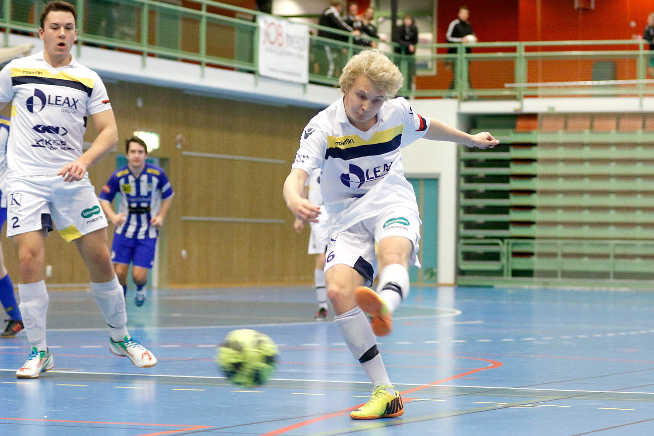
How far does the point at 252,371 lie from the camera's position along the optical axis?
17.1ft

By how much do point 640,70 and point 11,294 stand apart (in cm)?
1835

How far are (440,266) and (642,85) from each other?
6.89 meters

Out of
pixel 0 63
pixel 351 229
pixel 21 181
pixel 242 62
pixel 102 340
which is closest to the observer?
pixel 351 229

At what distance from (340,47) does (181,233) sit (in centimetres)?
582

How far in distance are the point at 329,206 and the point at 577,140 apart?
21.0 metres

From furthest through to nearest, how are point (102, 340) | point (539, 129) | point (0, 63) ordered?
point (539, 129), point (0, 63), point (102, 340)

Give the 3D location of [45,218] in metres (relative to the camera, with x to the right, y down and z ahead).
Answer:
(-1.87, 0.00, 6.58)

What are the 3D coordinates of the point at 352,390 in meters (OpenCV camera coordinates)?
(0.15, 1.03, 5.89)

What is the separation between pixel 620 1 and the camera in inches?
1106

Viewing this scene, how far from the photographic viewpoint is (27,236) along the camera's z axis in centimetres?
644

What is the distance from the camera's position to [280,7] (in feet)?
102

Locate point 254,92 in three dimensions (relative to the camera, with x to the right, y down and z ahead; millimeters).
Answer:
(-1607, -2800, 22026)

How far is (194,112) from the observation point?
2218cm

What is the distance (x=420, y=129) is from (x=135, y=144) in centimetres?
790

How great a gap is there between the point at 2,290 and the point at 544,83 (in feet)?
58.3

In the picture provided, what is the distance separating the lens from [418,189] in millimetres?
26256

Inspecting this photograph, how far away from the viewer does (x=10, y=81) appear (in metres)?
6.54

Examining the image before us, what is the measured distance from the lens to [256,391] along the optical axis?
5.86 m

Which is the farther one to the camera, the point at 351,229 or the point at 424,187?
the point at 424,187

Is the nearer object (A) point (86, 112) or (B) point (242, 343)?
(B) point (242, 343)

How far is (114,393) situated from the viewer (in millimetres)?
5652

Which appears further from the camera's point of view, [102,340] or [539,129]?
[539,129]
